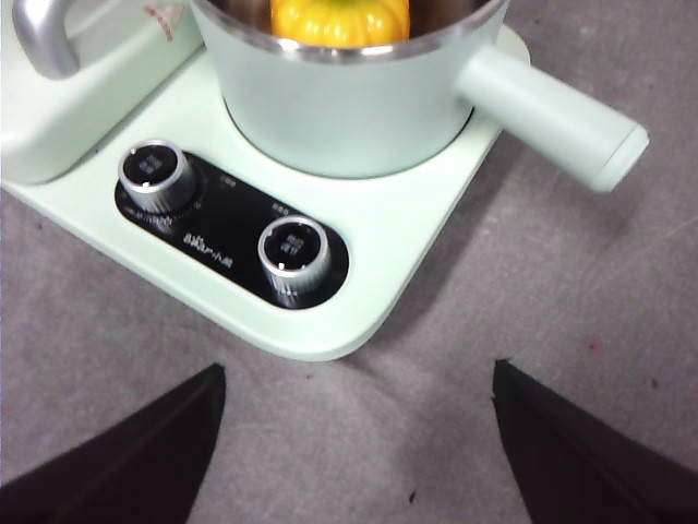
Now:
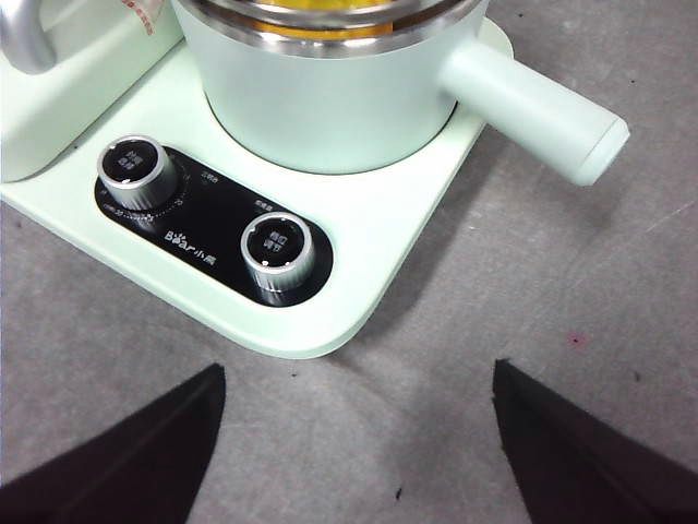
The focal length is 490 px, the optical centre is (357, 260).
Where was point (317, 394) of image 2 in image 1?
[331, 397]
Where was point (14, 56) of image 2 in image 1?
[39, 62]
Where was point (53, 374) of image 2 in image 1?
[72, 374]
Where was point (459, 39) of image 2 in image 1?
[477, 48]
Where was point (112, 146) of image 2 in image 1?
[133, 151]
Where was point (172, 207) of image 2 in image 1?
[191, 210]
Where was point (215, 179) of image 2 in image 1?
[233, 183]
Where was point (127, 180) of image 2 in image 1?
[146, 184]
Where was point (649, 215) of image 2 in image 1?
[667, 221]
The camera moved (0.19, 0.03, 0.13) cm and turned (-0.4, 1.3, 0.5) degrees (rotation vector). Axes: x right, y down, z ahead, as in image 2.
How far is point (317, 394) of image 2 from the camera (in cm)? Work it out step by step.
In image 1: (331, 397)
Lens distortion: small
Without the rotation = (331, 397) rotated by (0.4, -1.3, -0.5) degrees = (321, 394)
Parallax in x = 321 − 317 = 4 px, too small to triangulate
Estimated depth ≈ 27.2 cm
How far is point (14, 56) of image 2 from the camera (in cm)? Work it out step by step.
In image 1: (39, 62)
Lens distortion: small
Without the rotation = (39, 62) rotated by (0.4, -1.3, -0.5) degrees = (20, 58)
Parallax in x = 20 − 14 = 6 px, too small to triangulate
Estimated depth ≈ 24.1 cm
